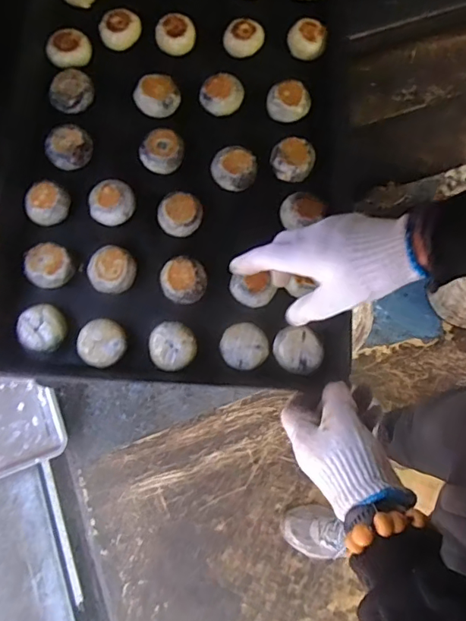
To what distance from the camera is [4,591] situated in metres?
1.174

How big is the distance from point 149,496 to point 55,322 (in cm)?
82.0

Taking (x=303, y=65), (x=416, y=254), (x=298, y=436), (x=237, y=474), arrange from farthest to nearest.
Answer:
(x=237, y=474), (x=303, y=65), (x=298, y=436), (x=416, y=254)

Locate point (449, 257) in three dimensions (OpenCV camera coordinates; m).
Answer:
(0.170, -0.041, 0.384)

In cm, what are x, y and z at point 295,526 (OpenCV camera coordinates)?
(15.2, 52.3, 118.1)

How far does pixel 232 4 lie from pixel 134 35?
15.1 centimetres

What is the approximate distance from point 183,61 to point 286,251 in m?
0.354

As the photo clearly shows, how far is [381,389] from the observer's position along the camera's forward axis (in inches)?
51.58

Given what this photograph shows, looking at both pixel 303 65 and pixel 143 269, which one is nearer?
pixel 143 269

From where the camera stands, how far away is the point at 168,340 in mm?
534

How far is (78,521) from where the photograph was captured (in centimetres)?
123.0

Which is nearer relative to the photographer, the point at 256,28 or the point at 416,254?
the point at 416,254

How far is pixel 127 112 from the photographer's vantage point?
642 mm

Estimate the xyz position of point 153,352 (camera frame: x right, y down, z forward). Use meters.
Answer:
(-0.087, 0.046, 0.535)

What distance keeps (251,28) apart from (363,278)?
396mm

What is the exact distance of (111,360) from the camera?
529mm

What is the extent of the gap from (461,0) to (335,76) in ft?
0.752

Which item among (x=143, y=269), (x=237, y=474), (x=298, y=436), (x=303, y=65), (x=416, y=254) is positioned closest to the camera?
(x=416, y=254)

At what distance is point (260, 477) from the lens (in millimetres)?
1254

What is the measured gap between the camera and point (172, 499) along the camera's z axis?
1223mm

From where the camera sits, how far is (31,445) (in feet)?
4.122

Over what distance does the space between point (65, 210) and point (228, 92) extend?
0.245 m

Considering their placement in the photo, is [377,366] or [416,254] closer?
[416,254]
